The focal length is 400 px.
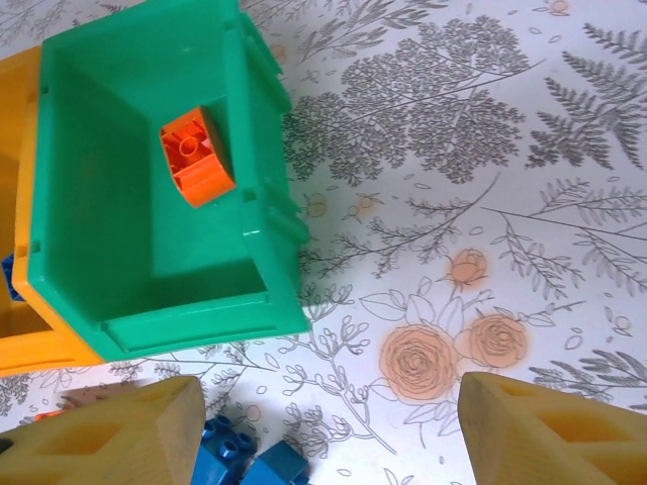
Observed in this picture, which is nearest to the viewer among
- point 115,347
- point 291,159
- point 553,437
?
point 553,437

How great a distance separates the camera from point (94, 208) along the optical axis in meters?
0.22

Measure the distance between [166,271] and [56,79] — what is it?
0.12 meters

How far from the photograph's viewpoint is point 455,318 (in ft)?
0.67

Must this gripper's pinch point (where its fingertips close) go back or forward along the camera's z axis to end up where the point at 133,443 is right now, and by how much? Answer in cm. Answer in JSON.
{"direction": "back", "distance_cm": 3.0}

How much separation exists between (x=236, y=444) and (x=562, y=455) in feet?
0.61

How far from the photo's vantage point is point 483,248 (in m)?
0.21

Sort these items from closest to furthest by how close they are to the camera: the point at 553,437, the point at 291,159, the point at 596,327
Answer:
the point at 553,437 < the point at 596,327 < the point at 291,159

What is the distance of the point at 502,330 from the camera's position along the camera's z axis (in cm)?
19.8

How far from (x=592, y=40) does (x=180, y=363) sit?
0.995 ft

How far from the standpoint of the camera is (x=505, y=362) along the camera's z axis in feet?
0.64

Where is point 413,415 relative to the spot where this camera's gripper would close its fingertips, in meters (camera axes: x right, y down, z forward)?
(0.043, 0.053, 0.107)

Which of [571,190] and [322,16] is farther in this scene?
[322,16]

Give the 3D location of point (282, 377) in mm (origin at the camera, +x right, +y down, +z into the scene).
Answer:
(-25, 77, 223)

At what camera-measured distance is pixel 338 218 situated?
235 mm

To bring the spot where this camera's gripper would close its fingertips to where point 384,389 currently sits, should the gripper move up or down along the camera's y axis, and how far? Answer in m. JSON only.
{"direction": "down", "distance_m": 0.042}

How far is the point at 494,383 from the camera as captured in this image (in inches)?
3.23

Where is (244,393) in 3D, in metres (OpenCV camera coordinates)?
(-0.048, 0.087, 0.227)

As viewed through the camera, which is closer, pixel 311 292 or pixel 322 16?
pixel 311 292

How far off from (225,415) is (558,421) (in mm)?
197

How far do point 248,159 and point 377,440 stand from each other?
0.15 metres

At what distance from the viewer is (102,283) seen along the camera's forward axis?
0.702 feet

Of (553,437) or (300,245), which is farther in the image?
(300,245)

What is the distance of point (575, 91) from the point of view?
0.21 metres

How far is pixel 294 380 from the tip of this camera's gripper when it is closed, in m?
0.14

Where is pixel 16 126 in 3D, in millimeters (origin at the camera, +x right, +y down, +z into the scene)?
(-215, -80, 270)

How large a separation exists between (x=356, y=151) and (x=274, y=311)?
111 millimetres
